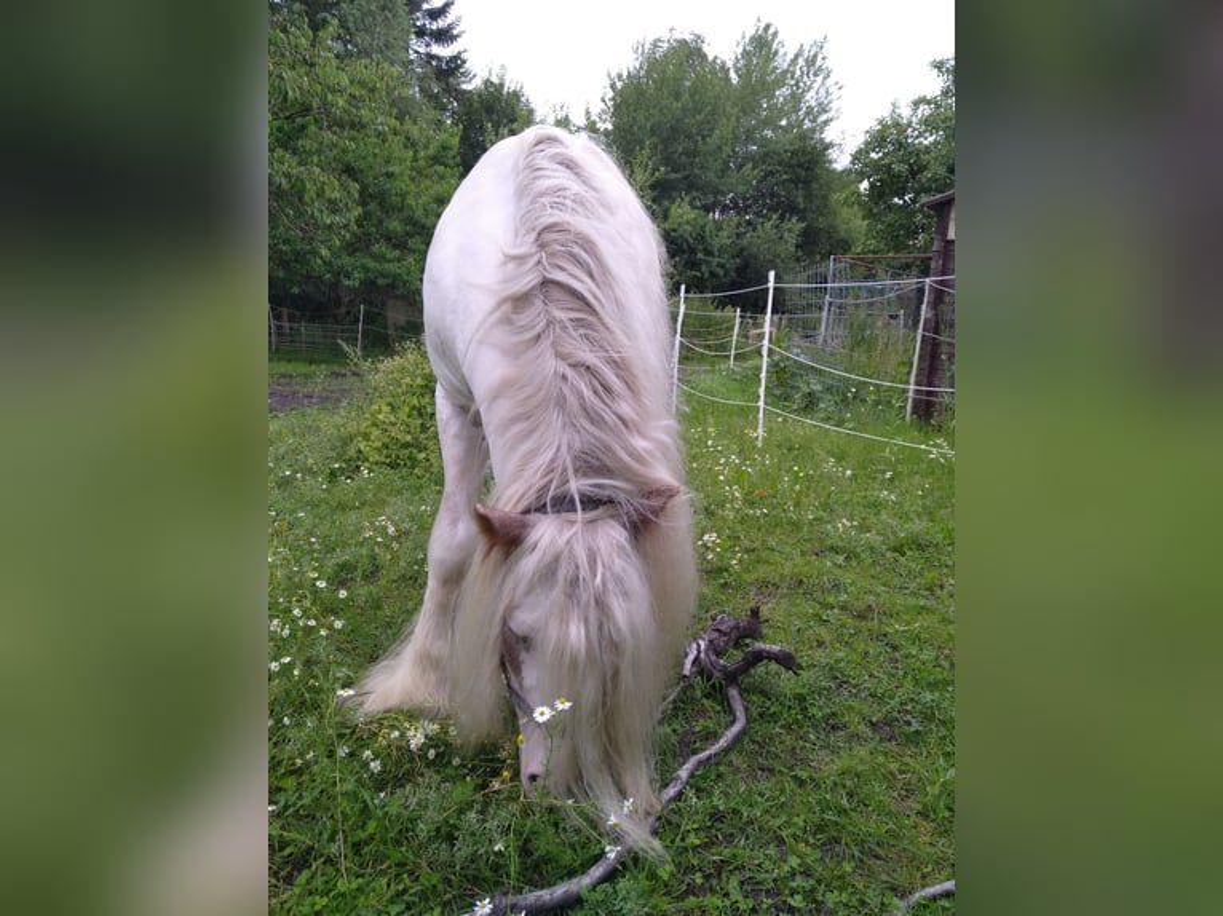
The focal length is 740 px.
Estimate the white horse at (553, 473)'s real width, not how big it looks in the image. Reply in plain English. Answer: The span of the white horse at (553, 473) from edge to edge is 45 cm.
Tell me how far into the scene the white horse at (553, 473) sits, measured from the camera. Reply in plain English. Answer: Seen from the camera, the white horse at (553, 473) lies at a depth of 139 cm.
